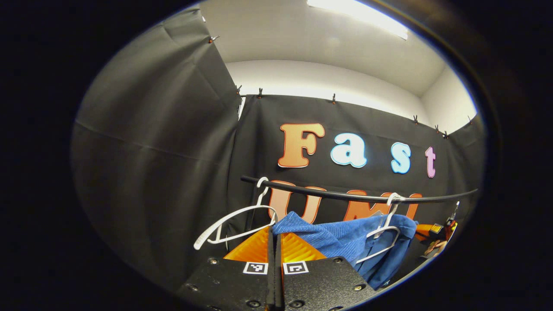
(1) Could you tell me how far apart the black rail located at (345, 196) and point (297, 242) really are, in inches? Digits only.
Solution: 8.3
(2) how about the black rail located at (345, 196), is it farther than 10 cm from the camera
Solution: yes
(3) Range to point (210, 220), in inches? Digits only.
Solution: 23.6
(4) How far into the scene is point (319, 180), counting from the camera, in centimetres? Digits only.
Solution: 69.7
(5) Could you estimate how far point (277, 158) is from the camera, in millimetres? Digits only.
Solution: 806
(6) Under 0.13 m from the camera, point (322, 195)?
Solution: no
